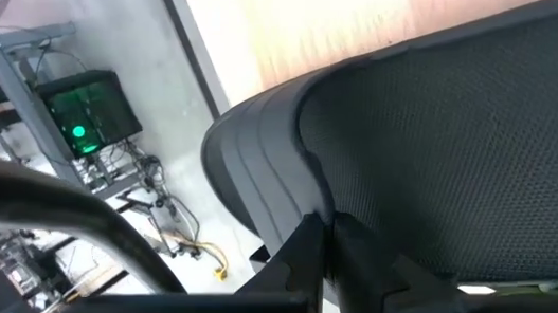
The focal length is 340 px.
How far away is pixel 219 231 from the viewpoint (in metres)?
2.462

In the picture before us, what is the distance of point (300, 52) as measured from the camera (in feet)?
0.511

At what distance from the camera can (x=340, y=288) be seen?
0.290 ft

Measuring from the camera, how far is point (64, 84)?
223.6 cm

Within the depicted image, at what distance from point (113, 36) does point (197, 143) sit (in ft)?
2.757

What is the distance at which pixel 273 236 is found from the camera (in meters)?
0.145

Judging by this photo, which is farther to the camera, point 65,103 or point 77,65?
point 77,65

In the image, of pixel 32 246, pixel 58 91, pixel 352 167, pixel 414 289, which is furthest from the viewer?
pixel 32 246

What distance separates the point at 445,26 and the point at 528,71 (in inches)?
1.17

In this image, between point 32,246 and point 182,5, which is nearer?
point 182,5

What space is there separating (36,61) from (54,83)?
0.573 metres

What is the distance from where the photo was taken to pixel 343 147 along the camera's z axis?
0.137 m

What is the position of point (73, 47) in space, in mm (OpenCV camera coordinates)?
(-1493, -797, 2606)

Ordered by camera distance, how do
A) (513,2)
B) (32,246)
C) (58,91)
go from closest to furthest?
(513,2) < (58,91) < (32,246)

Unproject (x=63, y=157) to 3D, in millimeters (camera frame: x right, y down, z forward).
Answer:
(-1383, 6, 2272)

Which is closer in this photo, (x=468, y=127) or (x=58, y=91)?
(x=468, y=127)

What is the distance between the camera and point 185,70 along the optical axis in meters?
1.894

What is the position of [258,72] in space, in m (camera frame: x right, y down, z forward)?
(-0.010, -0.043, 0.177)

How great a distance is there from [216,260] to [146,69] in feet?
4.891

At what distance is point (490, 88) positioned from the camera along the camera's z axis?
108 mm

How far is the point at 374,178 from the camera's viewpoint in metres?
0.132

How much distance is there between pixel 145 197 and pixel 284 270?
3.067 m

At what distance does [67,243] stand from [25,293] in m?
0.408
